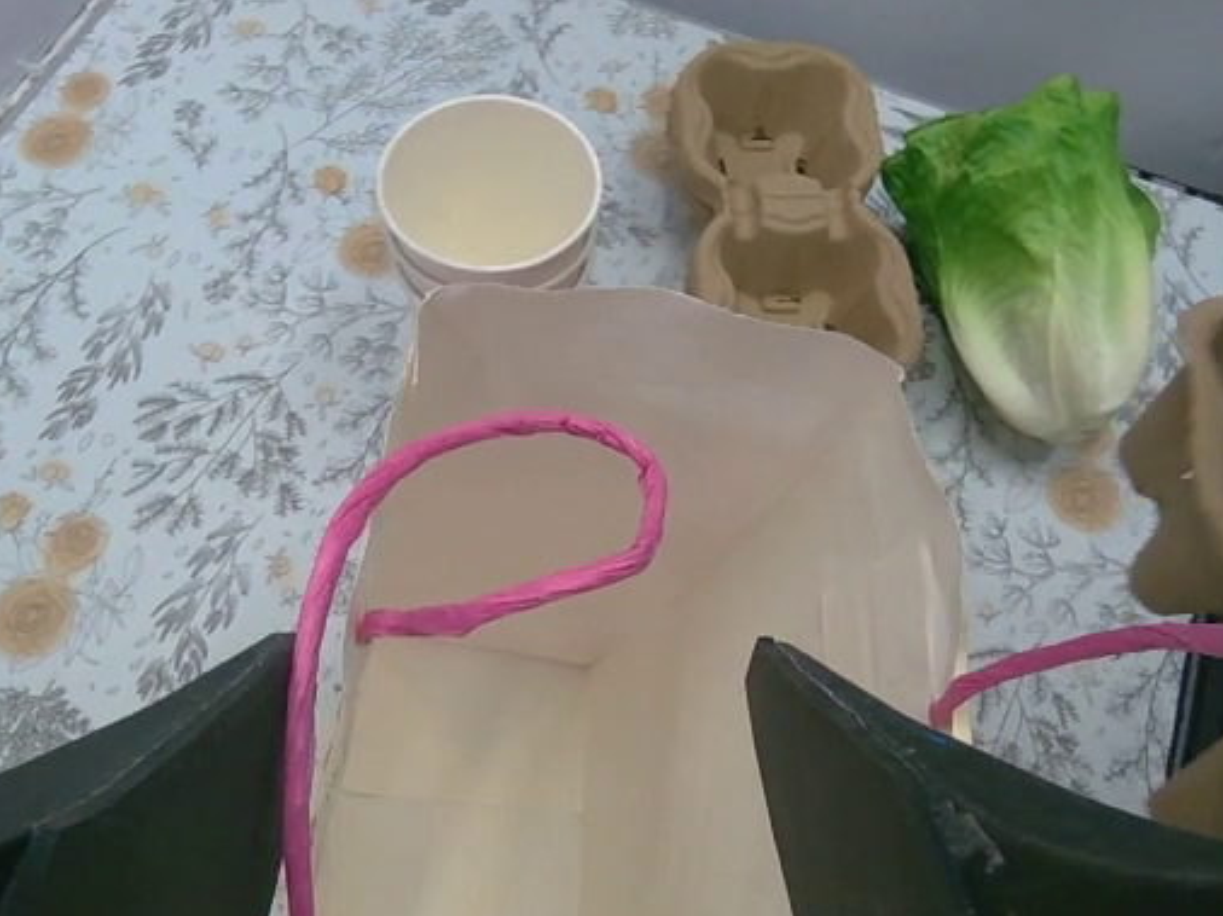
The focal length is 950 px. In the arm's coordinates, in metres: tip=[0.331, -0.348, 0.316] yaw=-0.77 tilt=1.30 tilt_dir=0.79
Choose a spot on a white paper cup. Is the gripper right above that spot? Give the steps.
White paper cup: pixel (491, 180)
Going straight down, the gripper lands at: (502, 857)
Offset right in the image: about -0.013 m
Offset up in the image: about 0.242 m
Image right, in the arm's axes = (cos(yaw), sin(yaw)) = (cos(-0.77), sin(-0.77)) = (0.718, -0.696)
Image up, in the arm's axes = (-sin(yaw), cos(yaw)) = (0.696, 0.718)
Move = offset right * image right + offset up * image up = -0.013 * (0.718, -0.696) + 0.242 * (0.696, 0.718) = (0.159, 0.183) m
New position = tip + move = (0.331, -0.348) + (0.159, 0.183) = (0.490, -0.165) m
Distance to move = sqrt(0.159^2 + 0.183^2) = 0.242 m
Lined up (within 0.02 m)? 0.242 >= 0.02, so no
